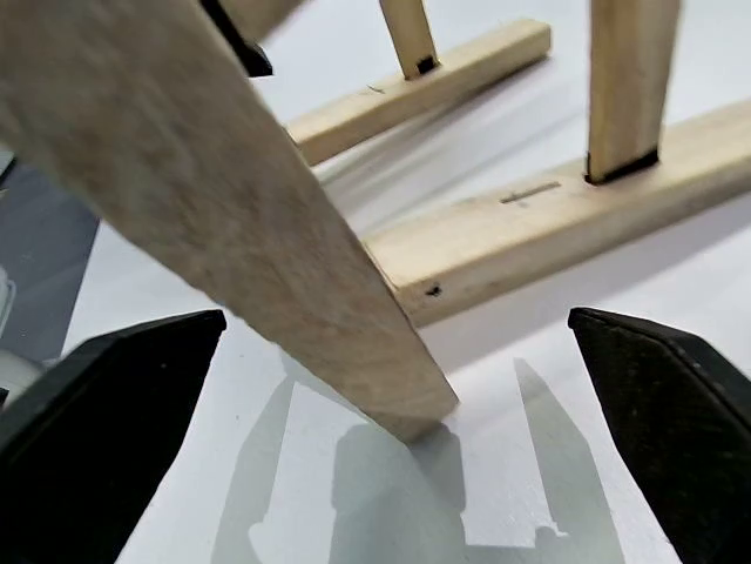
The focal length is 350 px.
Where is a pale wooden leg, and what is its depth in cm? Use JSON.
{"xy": [407, 24], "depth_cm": 21.7}
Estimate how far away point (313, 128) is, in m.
0.23
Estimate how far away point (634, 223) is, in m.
0.14
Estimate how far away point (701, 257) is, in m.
0.13
